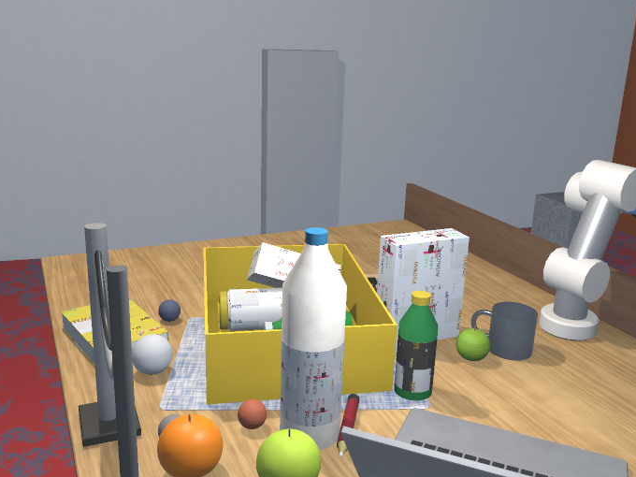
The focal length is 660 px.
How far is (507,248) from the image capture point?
1620 mm

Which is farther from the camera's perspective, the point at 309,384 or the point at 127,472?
the point at 309,384

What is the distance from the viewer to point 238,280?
1.398m

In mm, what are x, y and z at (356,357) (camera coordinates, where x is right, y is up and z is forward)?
(62, -191, 1051)

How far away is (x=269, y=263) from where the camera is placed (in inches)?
49.45

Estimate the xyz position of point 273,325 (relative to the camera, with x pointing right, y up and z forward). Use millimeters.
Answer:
(-81, -160, 1209)

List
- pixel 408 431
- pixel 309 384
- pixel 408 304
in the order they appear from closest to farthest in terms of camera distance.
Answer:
pixel 309 384, pixel 408 431, pixel 408 304

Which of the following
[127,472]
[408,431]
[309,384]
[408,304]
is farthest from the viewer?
[408,304]

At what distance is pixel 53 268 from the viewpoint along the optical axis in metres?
1.554

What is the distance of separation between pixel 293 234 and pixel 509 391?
2.967 ft

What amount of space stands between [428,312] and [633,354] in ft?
1.582

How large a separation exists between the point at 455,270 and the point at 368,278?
27.0 centimetres

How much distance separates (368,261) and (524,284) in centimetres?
38.4

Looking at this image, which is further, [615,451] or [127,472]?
[615,451]

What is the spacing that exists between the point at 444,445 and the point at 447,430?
38 mm

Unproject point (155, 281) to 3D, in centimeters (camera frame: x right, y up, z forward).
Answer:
(-36.8, -9.7, 150.3)

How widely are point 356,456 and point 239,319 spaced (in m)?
0.537

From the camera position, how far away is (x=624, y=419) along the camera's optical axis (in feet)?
3.351

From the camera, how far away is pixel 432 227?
1.913 m

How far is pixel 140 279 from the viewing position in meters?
1.511

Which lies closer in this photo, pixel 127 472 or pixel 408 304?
pixel 127 472

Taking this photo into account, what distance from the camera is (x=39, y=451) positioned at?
7.748ft

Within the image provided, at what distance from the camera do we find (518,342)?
118.3 centimetres
